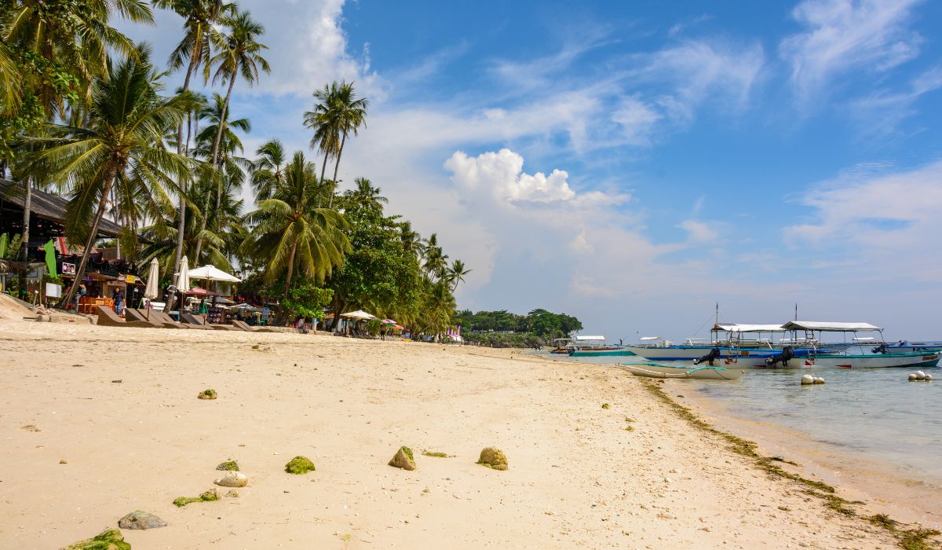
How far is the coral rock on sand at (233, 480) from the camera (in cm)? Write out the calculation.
Edges: (214, 480), (249, 480)
Real size ≈ 23.5 cm
Size in the image = 249 − 214 = 35 px
Focal length ≈ 530 px
Distance = focal length × real size ÷ size in the image = 530 × 23.5 ÷ 35 = 355.9 cm
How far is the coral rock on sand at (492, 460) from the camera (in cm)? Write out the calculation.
Edges: (477, 462), (508, 462)
Real size ≈ 31.0 cm
Size in the image = 508 − 477 = 31 px
Distance = focal length × real size ÷ size in the image = 530 × 31.0 ÷ 31 = 530.0 cm
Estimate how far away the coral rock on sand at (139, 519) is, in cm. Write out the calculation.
Edges: (117, 523), (167, 523)
Real size ≈ 26.8 cm
Size in the image = 167 − 117 = 50 px
Distance = focal length × real size ÷ size in the image = 530 × 26.8 ÷ 50 = 284.1 cm
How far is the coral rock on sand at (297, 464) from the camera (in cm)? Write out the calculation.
Edges: (284, 467), (314, 464)
Real size ≈ 23.7 cm
Size in the image = √((314 − 284)² + (467 − 464)²) = 30 px
Distance = focal length × real size ÷ size in the image = 530 × 23.7 ÷ 30 = 418.7 cm
